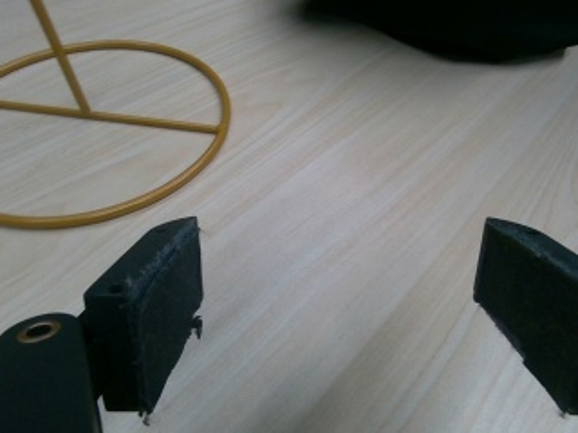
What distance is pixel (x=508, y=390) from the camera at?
The depth of pixel (x=508, y=390) is 14.4 centimeters.
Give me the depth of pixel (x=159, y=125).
From the viewpoint of this photo, pixel (x=159, y=125) is 22.9 centimeters away.
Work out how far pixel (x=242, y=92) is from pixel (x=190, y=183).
The estimated distance from pixel (x=190, y=183) to pixel (x=242, y=92) is 8.1 centimeters.
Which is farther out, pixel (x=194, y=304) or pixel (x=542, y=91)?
Comparing pixel (x=542, y=91) and pixel (x=194, y=304), the more distant object is pixel (x=542, y=91).
